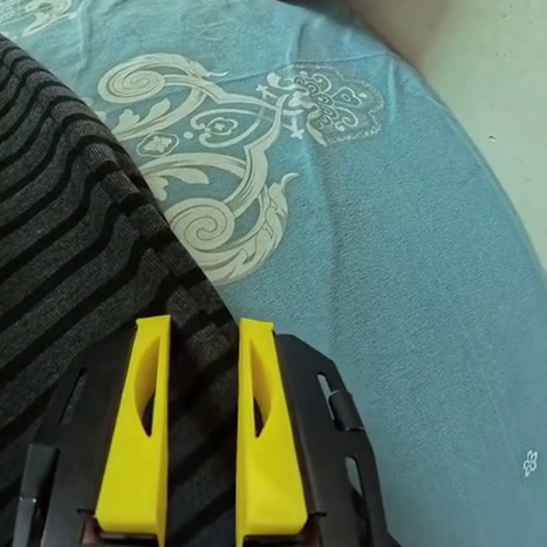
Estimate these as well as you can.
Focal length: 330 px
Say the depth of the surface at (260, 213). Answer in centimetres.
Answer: about 25.5 cm
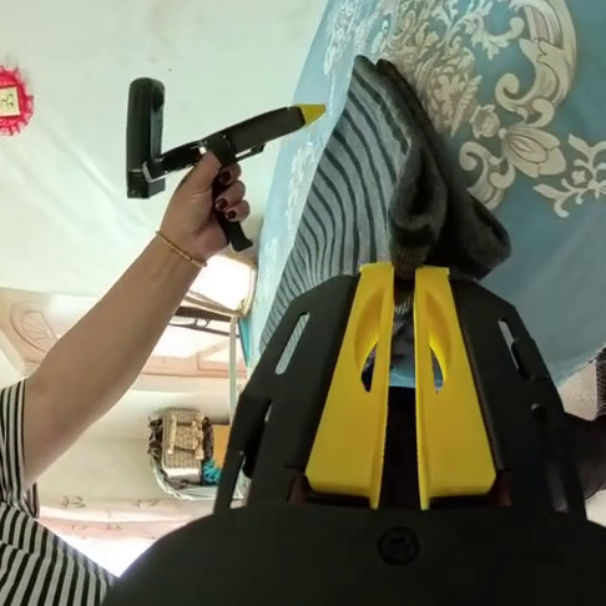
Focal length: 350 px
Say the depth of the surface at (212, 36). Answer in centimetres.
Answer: about 94.1 cm
